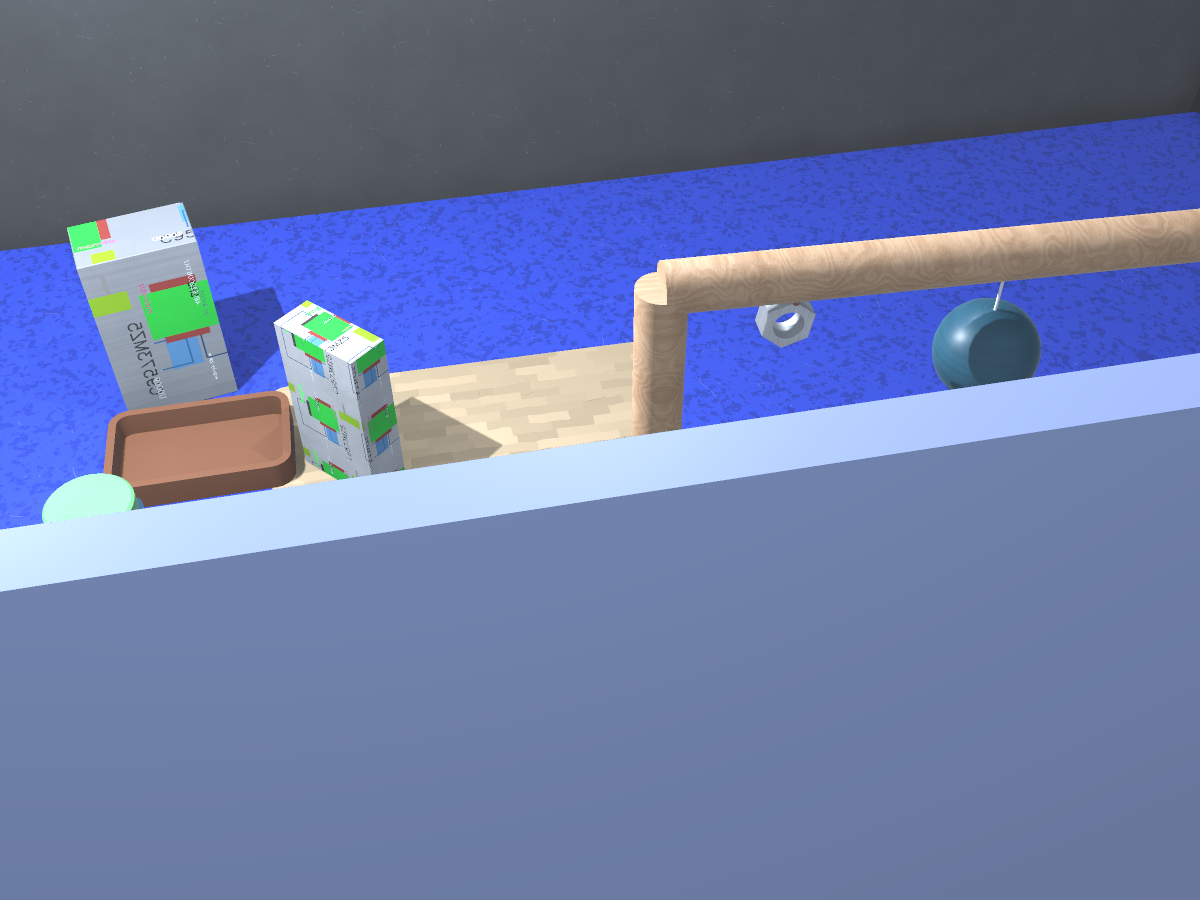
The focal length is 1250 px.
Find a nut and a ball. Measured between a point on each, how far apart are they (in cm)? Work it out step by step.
Nut: pixel (788, 328), depth ≈ 65.3 cm
Ball: pixel (985, 344), depth ≈ 65.0 cm
Difference across the image ≈ 10.3 cm
Depth difference = 65.3 − 65.0 = 0.3 cm
Distance = √(difference across the image² + depth difference²) = √(10.3² + 0.3²) = 10.3 cm
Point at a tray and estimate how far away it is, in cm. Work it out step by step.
Location: (203, 447)
Edges: (104, 463), (293, 436)
Apparent span = √((293 − 104)² + (463 − 436)²) = 191 px
True span ≈ 16.1 cm
Distance from the camera = focal length × true span / apparent span = 1250 × 16.1 / 191 = 105.4 cm
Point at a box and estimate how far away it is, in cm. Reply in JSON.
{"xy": [339, 393], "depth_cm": 100.4}
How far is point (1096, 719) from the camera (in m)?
0.432
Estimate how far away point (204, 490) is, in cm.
107.5
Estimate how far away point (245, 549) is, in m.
0.292
